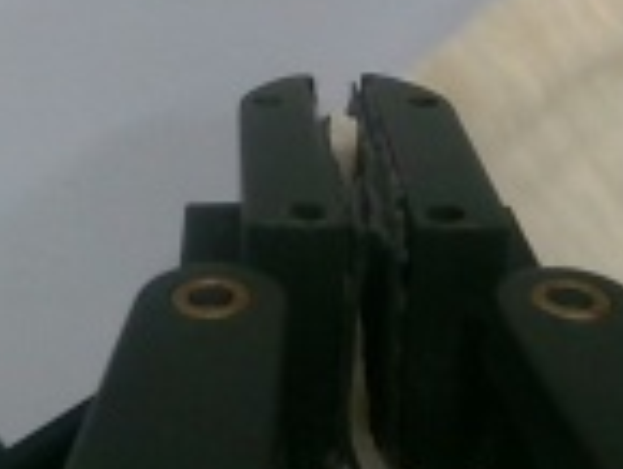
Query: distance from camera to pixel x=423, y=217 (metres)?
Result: 0.081 metres
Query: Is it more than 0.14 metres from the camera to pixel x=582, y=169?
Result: no
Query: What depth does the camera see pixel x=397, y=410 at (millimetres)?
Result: 84 millimetres
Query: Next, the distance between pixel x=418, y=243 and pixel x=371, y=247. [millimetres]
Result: 11 millimetres
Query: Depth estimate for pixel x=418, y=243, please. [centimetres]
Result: 8.0 centimetres
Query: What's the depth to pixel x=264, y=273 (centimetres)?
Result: 8.2 centimetres
